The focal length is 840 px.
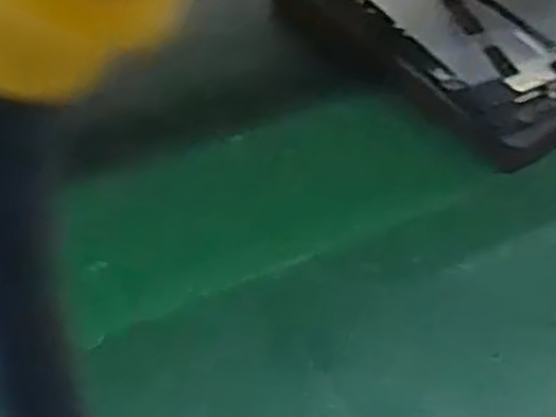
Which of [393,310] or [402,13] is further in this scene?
[402,13]

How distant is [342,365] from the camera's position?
0.402 m

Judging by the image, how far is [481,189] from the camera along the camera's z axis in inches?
18.97

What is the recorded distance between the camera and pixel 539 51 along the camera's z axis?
54.5 cm

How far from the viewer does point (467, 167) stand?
19.36 inches

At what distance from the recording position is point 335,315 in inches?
16.67

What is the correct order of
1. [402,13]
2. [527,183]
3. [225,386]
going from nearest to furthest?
[225,386], [527,183], [402,13]

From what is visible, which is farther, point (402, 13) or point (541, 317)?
point (402, 13)

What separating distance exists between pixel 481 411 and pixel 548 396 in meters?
0.035

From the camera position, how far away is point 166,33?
2.182 feet

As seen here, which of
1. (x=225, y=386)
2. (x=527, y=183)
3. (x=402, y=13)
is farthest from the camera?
(x=402, y=13)

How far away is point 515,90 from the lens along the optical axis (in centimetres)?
52.1

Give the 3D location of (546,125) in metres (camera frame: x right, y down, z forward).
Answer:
(0.162, -0.050, 0.505)

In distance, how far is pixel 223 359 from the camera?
407 mm

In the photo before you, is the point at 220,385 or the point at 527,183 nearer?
the point at 220,385

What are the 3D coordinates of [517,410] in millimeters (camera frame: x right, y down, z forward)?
(113, 95, 398)

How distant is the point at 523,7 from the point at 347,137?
0.559ft

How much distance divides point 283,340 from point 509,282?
0.411 feet

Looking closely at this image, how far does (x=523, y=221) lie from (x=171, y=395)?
21.5 cm

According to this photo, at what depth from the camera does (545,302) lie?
43.6 cm

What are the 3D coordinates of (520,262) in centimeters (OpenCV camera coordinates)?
(13.0, 2.9, 45.0)

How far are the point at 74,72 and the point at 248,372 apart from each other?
353mm

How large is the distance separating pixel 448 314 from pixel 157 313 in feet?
0.485
